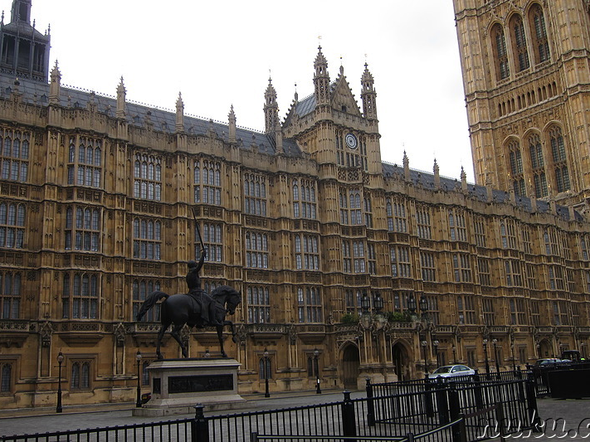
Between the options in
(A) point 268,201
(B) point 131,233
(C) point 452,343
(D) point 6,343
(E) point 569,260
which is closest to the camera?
(D) point 6,343

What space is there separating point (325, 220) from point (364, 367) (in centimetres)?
1227

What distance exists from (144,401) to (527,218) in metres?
54.0

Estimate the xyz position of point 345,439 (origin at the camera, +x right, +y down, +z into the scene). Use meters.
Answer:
(0.82, 3.53, 10.05)

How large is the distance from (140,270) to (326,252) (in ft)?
51.4

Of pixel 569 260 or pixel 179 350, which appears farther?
pixel 569 260

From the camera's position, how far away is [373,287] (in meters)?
52.2

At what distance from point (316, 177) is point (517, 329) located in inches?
1171

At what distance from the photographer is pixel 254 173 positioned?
48.2 meters

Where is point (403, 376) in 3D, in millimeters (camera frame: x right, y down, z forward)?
(8583, 12251, 49080)

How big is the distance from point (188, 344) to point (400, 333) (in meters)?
17.1

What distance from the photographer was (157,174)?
4320cm

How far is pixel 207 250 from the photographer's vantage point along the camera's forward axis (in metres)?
43.3

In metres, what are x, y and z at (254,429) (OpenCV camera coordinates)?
(-1.19, 6.12, 18.19)

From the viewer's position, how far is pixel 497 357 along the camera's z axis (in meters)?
60.9

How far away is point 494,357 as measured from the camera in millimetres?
61821

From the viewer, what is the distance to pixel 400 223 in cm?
5683

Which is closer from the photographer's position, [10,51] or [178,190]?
[178,190]

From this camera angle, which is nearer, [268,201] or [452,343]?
[268,201]

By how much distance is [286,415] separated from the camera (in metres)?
23.6

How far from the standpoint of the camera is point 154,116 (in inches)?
1898

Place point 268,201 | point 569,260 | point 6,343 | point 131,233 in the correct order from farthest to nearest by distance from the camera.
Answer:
point 569,260 → point 268,201 → point 131,233 → point 6,343

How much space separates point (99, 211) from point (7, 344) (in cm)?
951
